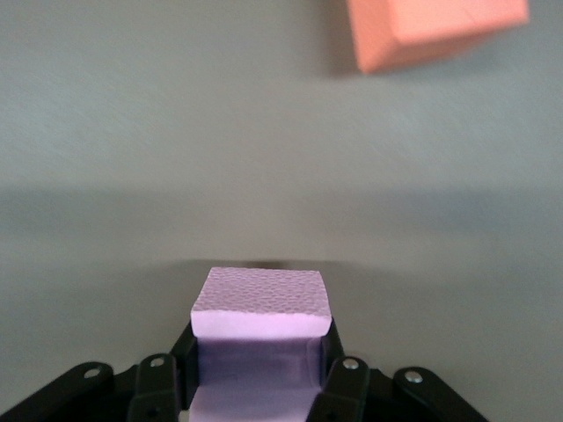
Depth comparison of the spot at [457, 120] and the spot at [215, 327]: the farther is the spot at [457, 120].
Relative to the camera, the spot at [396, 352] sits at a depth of 242 millimeters.
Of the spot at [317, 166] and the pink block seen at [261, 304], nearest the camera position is the pink block seen at [261, 304].
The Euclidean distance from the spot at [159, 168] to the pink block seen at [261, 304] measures 119 millimeters.
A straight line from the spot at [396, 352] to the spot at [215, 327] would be 161 millimeters long.
